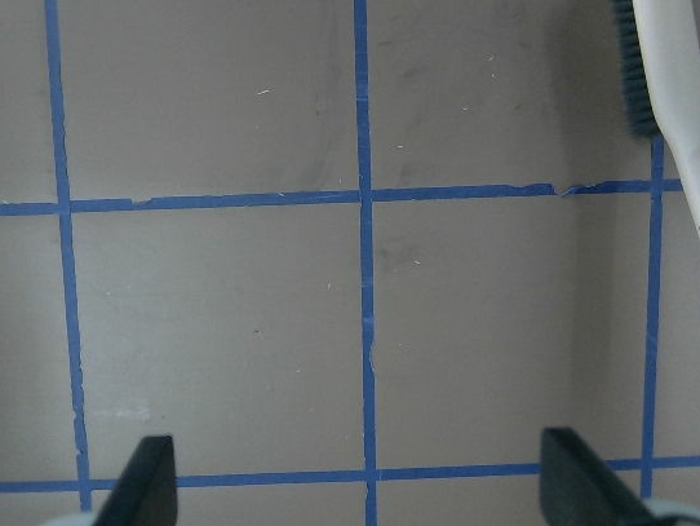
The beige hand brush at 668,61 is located 39.6 cm from the end effector's fingertips.
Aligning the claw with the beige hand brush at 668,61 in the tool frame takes 23.9 cm right and 14.8 cm up.
